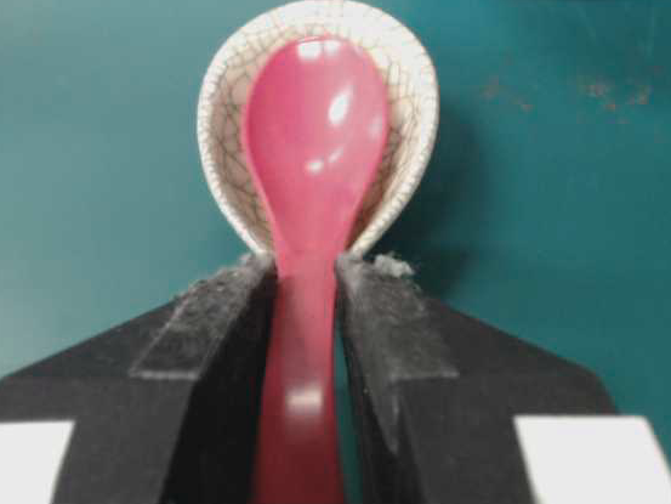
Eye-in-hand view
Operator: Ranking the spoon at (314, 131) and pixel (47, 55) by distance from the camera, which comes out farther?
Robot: Pixel (47, 55)
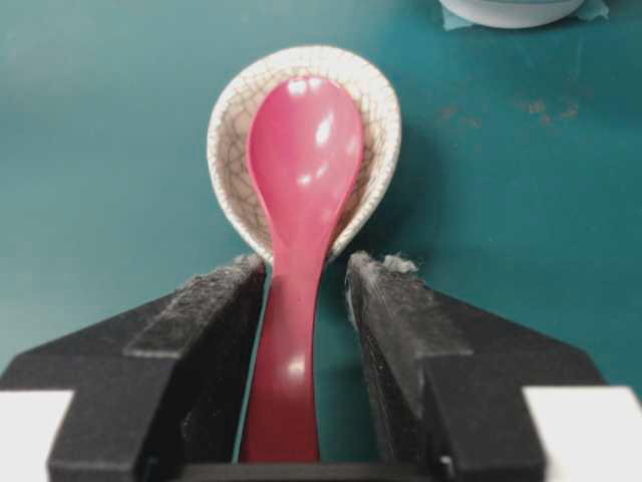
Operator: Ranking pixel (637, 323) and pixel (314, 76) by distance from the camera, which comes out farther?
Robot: Pixel (314, 76)
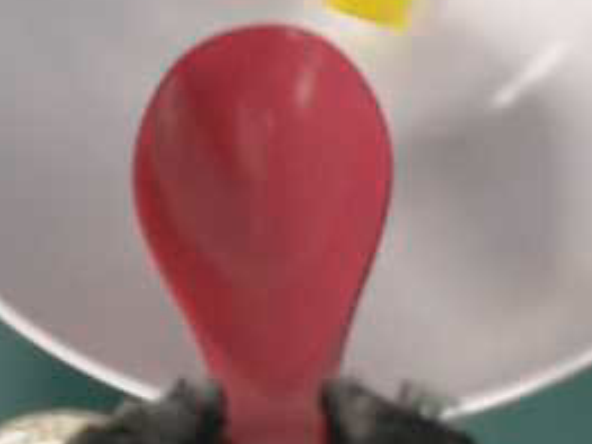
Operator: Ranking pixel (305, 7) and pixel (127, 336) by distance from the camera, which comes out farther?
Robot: Pixel (305, 7)
